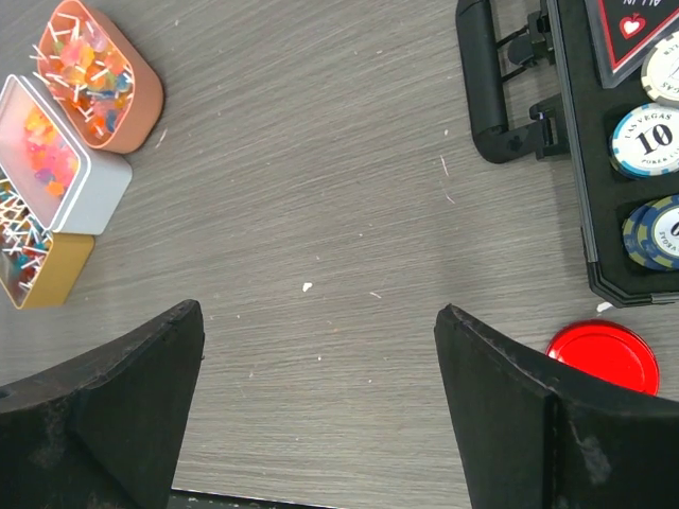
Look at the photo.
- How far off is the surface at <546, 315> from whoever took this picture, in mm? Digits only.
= 315
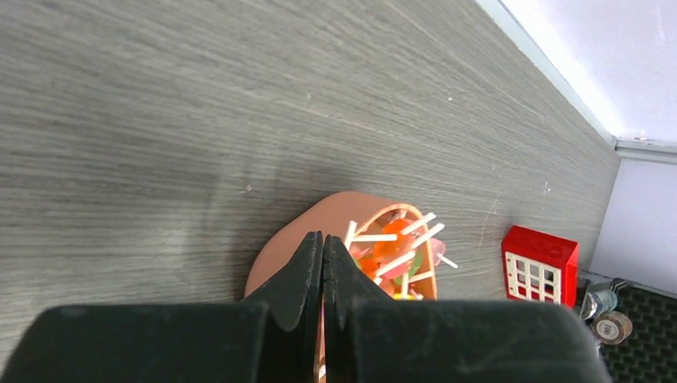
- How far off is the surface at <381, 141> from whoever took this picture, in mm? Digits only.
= 237
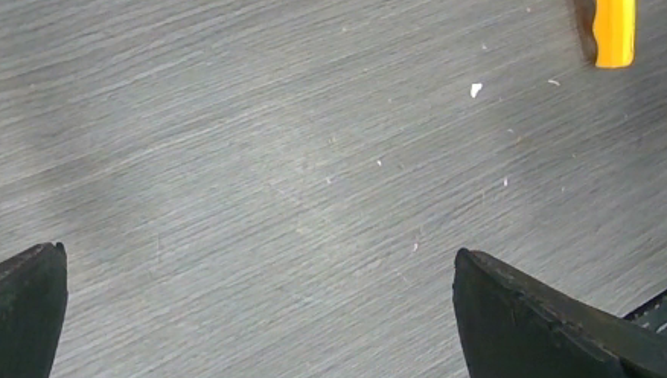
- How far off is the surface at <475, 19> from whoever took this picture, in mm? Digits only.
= 417
